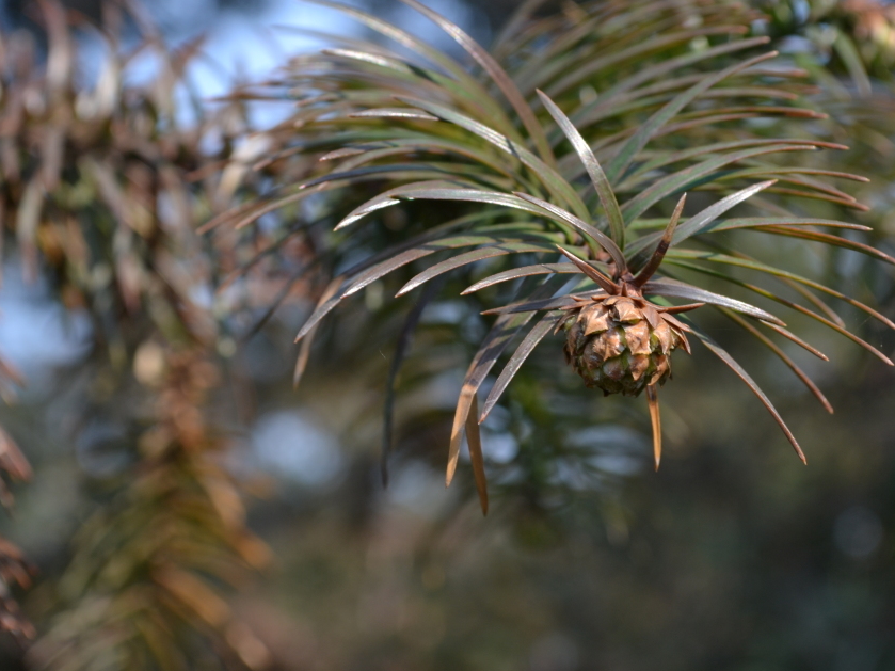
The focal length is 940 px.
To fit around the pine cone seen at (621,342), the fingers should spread 20 mm.
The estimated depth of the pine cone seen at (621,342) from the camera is 146 mm.
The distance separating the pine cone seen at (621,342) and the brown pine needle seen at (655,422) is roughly 20 mm.
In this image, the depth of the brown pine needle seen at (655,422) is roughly 158 mm.
